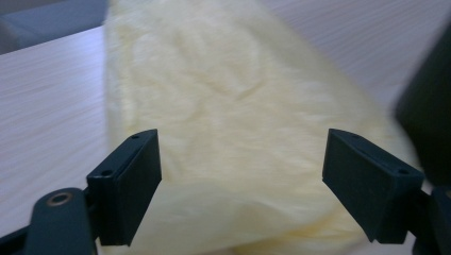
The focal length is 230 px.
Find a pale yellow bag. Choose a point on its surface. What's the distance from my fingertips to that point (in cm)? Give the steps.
Where the fingertips would meet: at (244, 143), depth ≈ 11.4 cm
Pale yellow bag: at (239, 132), depth ≈ 22.1 cm
Forward = object depth − fingertip depth = 22.1 − 11.4 = 10.7 cm
Right of the fingertips ≈ 0.4 cm
Down from the fingertips ≈ -0.3 cm
Straight-line distance = √(forward² + right² + down²) = √(10.7² + 0.4² + (-0.3)²) = 10.7 cm
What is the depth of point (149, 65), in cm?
29.1
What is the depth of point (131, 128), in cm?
22.5
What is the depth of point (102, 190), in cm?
6.5
